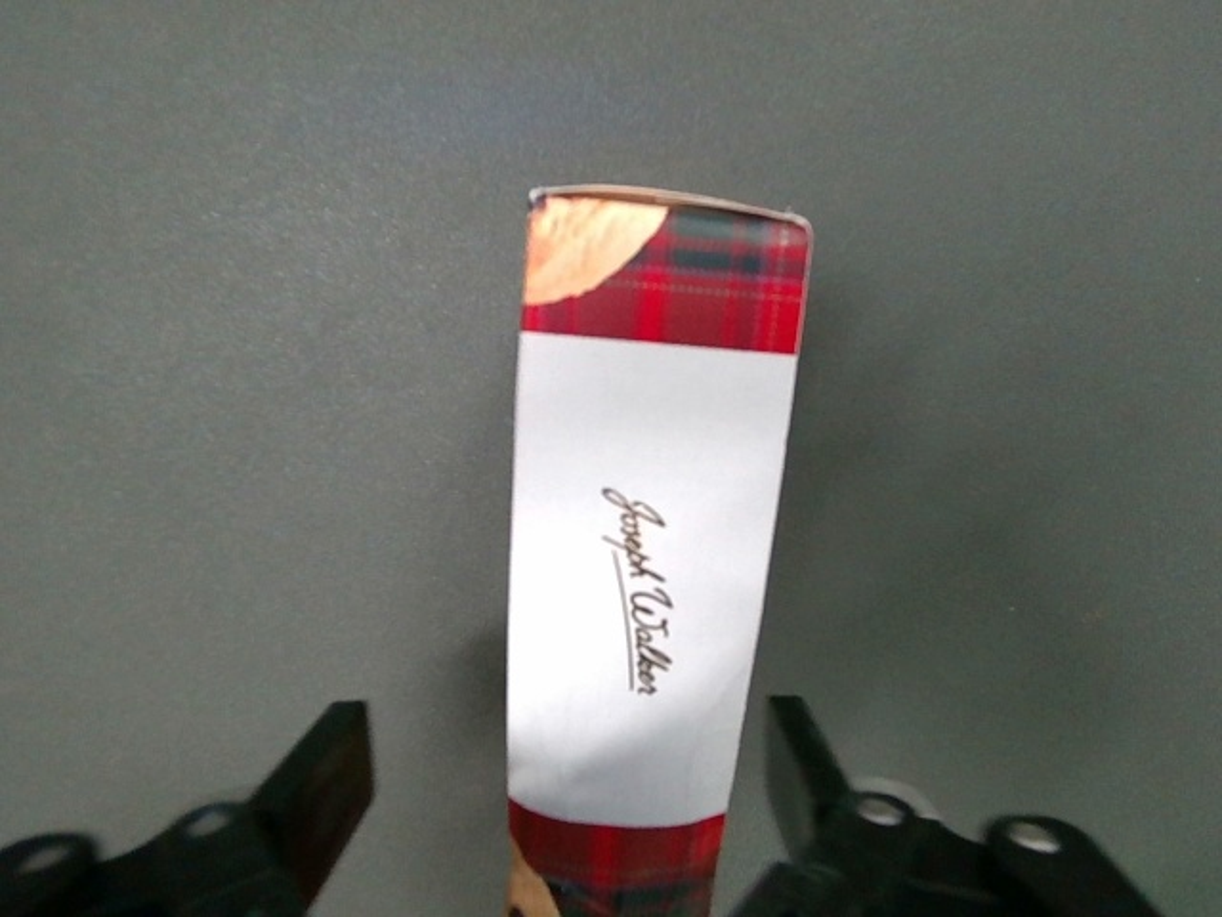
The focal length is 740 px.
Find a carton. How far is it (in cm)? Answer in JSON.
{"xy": [653, 554], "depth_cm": 11.9}
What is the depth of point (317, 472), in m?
0.189
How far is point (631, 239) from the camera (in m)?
0.109
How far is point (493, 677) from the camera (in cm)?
20.0
